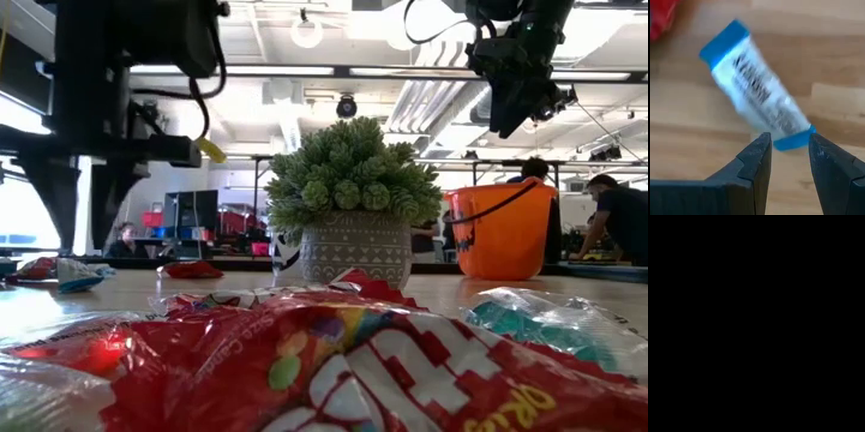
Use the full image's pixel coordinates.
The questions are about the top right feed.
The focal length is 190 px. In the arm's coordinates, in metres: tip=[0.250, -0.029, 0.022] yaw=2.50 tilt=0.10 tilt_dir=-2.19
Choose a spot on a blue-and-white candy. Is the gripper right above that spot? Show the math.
Blue-and-white candy: at (756, 96)
Spot straight below the gripper: (789, 129)
Error right in the picture ≈ -0.022 m
Error up in the picture ≈ 0.024 m
Picture right, in the arm's axes = (cos(yaw), sin(yaw)) = (cos(2.50), sin(2.50)) = (-0.801, 0.598)
Picture up, in the arm's axes = (-sin(yaw), cos(yaw)) = (-0.598, -0.801)
Move = error right × picture right + error up × picture up = -0.022 × (-0.801, 0.598) + 0.024 × (-0.598, -0.801) = (0.003, -0.032) m
Goal = tip + move = (0.250, -0.029) + (0.003, -0.032) = (0.253, -0.061) m
Length of the move = √(0.003² + (-0.032)²) = 0.032 m
Lined up (within 0.02 m)? 0.032 ≥ 0.02, so no
